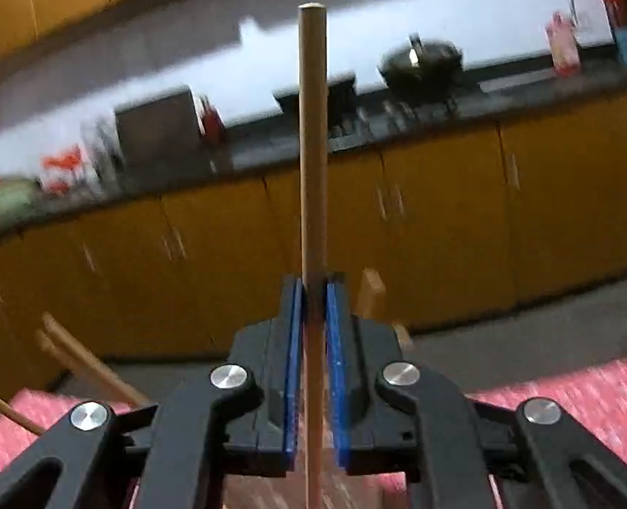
<question>From the camera, how far is the holder located at (272, 504)? No need to be exact. Don't use digits.</question>
<answer>thirty-three centimetres</answer>
<question>I want to know how far the spot at (549, 9) is from the holder located at (272, 504). No need to be exact. Don't use digits.</question>
<answer>two hundred one centimetres</answer>
<question>the depth at the spot at (151, 110)? No need to be exact. Don't use digits.</question>
<answer>one hundred ninety centimetres</answer>
<question>Give me the depth of the spot at (594, 361). No need to be exact. Don't use digits.</question>
<answer>one hundred sixteen centimetres</answer>
<question>What's the depth to the spot at (420, 256)? No need to be exact. Don't use digits.</question>
<answer>one hundred forty-six centimetres</answer>
<question>the depth at the spot at (453, 124)? No need to be exact. Don't use digits.</question>
<answer>one hundred twenty-seven centimetres</answer>
<question>whats closer to the camera the spot at (205, 109) or the spot at (536, 331)</question>
<answer>the spot at (536, 331)</answer>
